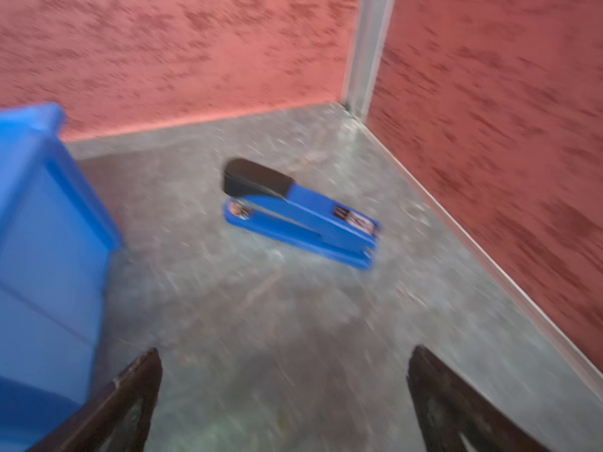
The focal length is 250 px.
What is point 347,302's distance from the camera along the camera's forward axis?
0.693ft

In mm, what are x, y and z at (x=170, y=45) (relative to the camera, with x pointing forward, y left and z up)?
(321, 176, 225)

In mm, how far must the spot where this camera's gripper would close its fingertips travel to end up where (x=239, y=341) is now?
103

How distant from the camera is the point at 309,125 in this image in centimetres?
38.0

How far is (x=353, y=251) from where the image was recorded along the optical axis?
22.7cm

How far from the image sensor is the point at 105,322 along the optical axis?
0.606ft

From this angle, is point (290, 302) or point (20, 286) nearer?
point (20, 286)

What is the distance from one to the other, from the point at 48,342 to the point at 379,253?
24.1cm

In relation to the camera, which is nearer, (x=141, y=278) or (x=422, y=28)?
(x=141, y=278)

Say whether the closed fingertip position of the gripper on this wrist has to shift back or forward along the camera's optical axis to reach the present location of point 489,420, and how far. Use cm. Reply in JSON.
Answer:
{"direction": "back", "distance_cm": 2.9}

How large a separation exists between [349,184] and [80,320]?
0.885 feet

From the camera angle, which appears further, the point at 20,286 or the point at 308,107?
the point at 308,107

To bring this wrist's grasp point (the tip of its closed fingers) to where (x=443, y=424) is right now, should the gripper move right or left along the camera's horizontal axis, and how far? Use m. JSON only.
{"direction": "right", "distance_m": 0.052}

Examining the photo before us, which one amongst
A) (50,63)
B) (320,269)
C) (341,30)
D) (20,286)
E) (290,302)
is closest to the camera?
(20,286)

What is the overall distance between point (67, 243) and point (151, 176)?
15.3 centimetres

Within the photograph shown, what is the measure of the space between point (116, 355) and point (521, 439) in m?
0.217

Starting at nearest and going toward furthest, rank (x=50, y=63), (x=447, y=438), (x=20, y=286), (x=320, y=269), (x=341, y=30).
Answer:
1. (x=447, y=438)
2. (x=20, y=286)
3. (x=320, y=269)
4. (x=50, y=63)
5. (x=341, y=30)

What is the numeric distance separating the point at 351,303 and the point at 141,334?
164 millimetres

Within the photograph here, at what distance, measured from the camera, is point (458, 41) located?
292 millimetres

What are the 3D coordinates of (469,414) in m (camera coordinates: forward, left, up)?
(0.070, -0.043, -0.046)

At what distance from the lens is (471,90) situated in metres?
0.291

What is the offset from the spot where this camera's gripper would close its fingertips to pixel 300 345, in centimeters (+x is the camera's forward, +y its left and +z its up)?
(9.2, -0.6, -3.3)

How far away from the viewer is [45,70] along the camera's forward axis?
289mm

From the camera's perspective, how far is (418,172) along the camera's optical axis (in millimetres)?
385

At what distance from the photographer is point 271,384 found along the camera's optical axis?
0.171 m

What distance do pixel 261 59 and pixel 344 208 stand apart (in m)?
0.288

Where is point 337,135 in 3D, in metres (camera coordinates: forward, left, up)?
(0.368, -0.050, 0.122)
